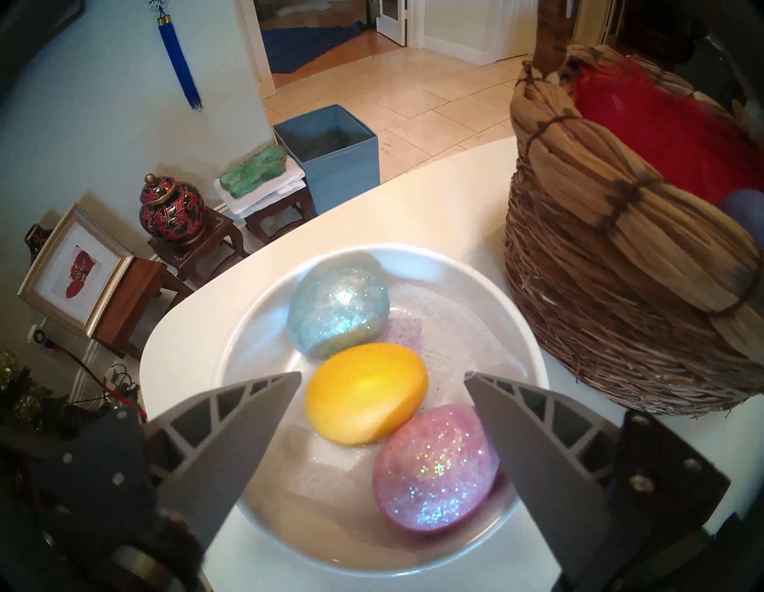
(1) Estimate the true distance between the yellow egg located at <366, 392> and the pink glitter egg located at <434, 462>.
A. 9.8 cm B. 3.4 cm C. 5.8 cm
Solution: B.
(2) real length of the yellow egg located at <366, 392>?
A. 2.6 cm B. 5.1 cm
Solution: B.
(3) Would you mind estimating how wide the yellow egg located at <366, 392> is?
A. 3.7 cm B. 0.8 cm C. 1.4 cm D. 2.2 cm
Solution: A.
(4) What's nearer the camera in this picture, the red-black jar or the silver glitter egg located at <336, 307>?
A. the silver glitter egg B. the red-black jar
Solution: A.
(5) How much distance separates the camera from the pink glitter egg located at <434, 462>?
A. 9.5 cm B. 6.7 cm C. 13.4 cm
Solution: A.
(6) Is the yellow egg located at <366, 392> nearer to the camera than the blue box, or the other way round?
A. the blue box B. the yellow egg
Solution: B.
